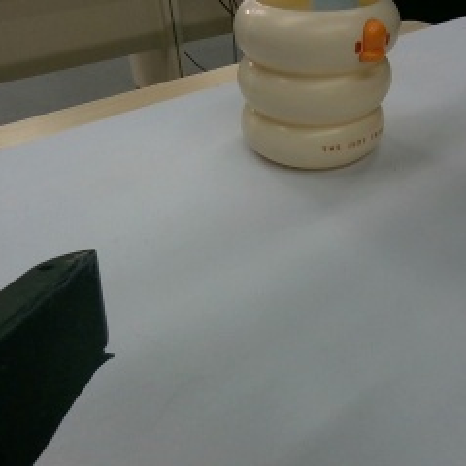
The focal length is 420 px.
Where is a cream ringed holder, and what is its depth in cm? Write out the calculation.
Location: (319, 99)
Edge pixels: (239, 85), (389, 85)
Apparent size = 389 − 239 = 150 px
Actual size ≈ 9.5 cm
Distance from the camera = focal length × actual size ÷ apparent size = 420 × 9.5 ÷ 150 = 26.6 cm
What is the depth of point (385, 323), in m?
0.196
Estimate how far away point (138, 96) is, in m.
0.444
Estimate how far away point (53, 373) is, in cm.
6.9
